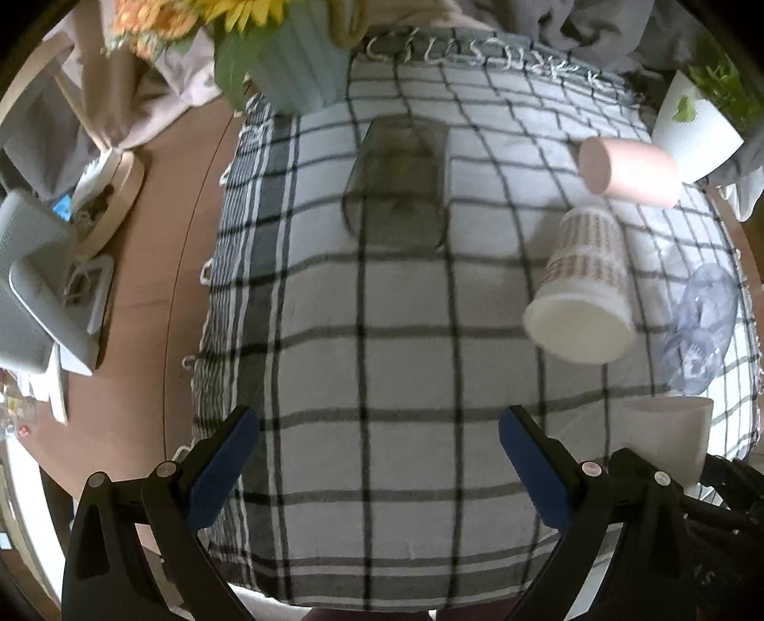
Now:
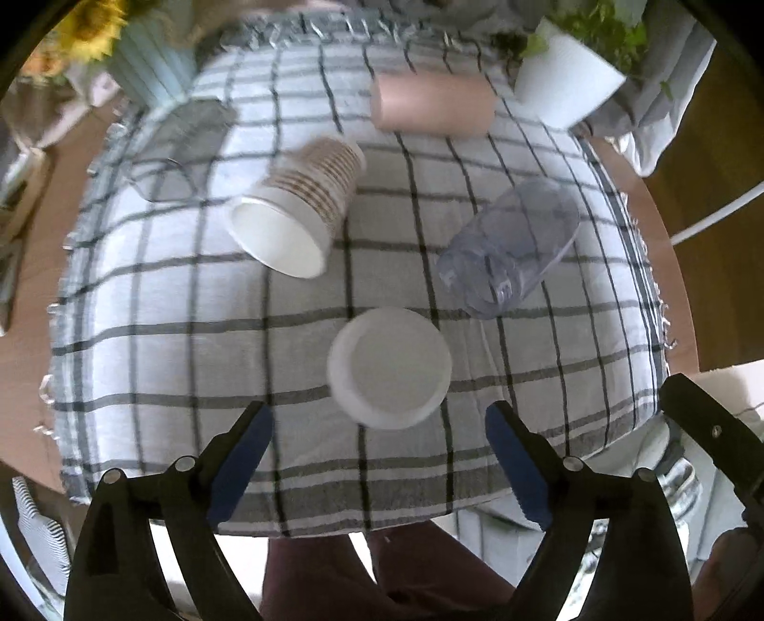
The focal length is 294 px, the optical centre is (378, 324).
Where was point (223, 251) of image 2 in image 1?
[488, 324]
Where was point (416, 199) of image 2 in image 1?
[635, 276]
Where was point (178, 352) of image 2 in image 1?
[440, 441]
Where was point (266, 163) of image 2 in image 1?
[506, 217]
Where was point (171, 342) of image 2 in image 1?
[429, 430]
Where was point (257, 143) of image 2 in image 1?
[484, 187]
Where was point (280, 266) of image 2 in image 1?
[557, 348]
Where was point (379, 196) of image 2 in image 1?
hidden
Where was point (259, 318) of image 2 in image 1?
[536, 403]
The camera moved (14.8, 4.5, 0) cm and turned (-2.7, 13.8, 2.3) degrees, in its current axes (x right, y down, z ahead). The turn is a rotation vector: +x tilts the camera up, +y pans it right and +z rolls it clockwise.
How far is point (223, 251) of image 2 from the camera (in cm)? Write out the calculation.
Match in image 1: (488, 324)
Lens distortion: too large to triangulate
Depth by eye ≈ 20.1 cm
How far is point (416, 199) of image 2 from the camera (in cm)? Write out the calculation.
Match in image 1: (635, 276)
Lens distortion: too large to triangulate
Depth by eye ≈ 23.5 cm
